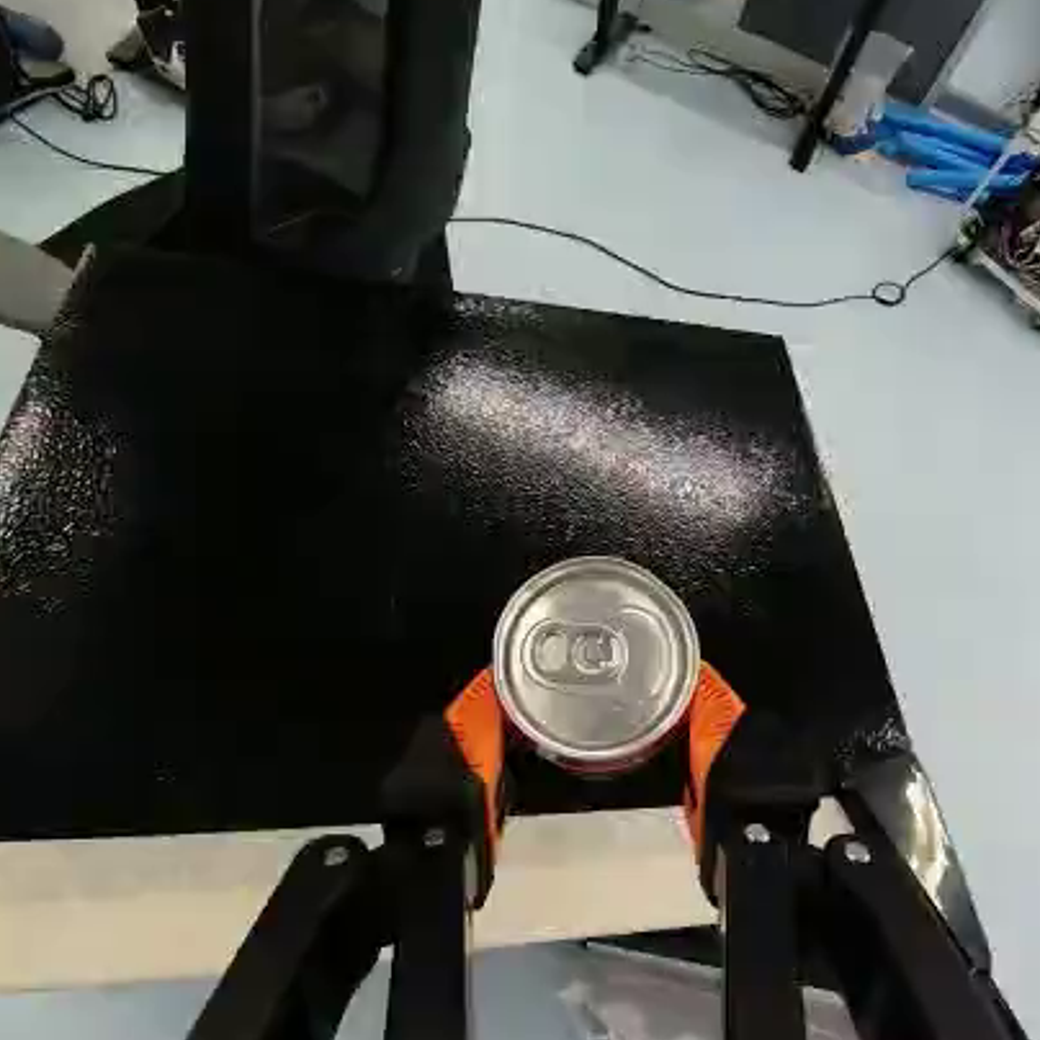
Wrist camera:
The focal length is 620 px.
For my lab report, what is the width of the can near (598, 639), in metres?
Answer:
That'd be about 0.057 m.
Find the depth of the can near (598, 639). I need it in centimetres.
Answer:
About 17.4 cm from the camera.
